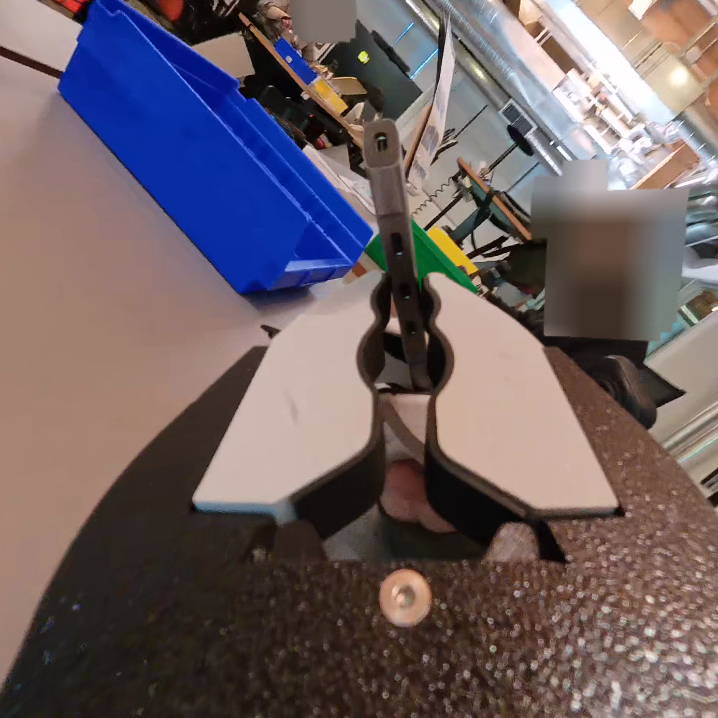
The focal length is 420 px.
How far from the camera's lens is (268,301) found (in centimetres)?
43.5

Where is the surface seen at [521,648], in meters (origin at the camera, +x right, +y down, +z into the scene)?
(0.018, 0.031, 0.047)

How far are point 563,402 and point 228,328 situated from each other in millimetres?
315

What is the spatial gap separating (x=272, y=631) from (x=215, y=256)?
388 mm

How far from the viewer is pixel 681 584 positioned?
0.174 feet

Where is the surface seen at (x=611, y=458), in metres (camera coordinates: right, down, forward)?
(0.043, 0.016, 0.068)

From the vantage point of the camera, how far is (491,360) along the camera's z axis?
0.288 feet

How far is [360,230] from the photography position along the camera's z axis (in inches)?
21.61

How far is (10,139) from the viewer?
316mm

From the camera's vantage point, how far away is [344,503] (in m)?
0.074

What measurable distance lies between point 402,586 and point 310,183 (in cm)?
56.9

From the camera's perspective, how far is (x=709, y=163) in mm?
2898

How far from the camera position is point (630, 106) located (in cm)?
332.7

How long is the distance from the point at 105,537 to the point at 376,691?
1.70 inches

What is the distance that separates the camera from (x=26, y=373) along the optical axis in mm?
220

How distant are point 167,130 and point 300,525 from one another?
0.417 metres

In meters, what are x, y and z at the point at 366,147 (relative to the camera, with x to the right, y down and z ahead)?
(0.002, -0.054, 0.101)
